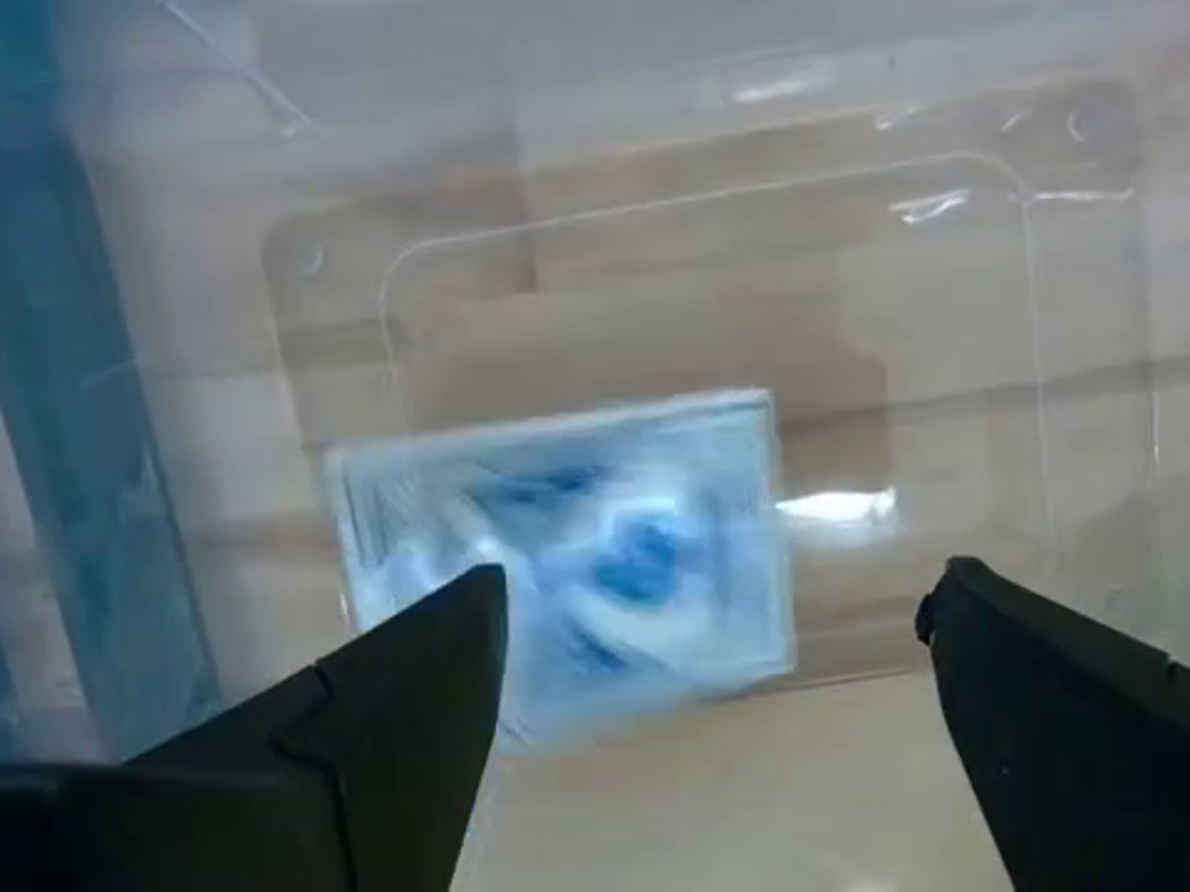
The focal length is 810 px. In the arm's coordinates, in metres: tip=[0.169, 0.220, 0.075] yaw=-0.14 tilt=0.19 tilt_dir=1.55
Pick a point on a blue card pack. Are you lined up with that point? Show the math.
Blue card pack: at (611, 499)
Where the gripper would land: (697, 496)
Gap right in the image ≈ -0.018 m
Gap up in the image ≈ -0.001 m
Image right, in the arm's axes = (cos(yaw), sin(yaw)) = (cos(-0.14), sin(-0.14)) = (0.990, -0.140)
Image up, in the arm's axes = (-sin(yaw), cos(yaw)) = (0.140, 0.990)
Move = gap right × image right + gap up × image up = -0.018 × (0.990, -0.140) + (-0.001) × (0.140, 0.990) = (-0.018, 0.002) m
Target = tip + move = (0.169, 0.220) + (-0.018, 0.002) = (0.151, 0.222) m
Length of the move = √((-0.018)² + 0.002²) = 0.018 m
Lined up (within 0.02 m)? 0.018 < 0.02, so yes
